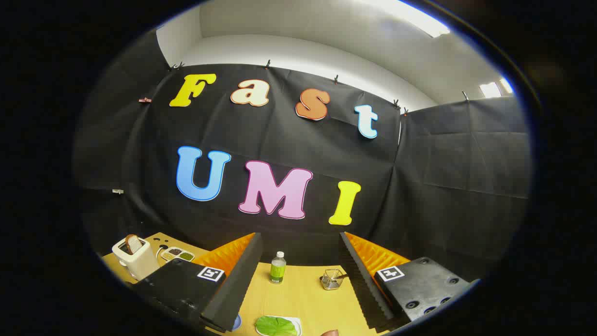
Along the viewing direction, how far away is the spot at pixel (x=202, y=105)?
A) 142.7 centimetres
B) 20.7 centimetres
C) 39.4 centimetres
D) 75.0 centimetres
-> D)
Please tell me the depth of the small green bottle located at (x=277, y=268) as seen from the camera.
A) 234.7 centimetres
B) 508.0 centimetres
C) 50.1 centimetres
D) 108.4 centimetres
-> C)
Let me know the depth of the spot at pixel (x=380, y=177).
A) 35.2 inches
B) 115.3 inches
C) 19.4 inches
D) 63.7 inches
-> A)
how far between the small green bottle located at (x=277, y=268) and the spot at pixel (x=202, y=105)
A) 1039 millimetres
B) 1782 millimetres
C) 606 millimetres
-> A)
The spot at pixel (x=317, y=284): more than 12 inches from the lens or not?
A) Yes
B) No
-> A)
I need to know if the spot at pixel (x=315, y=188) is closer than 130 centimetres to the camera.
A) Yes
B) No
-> A)
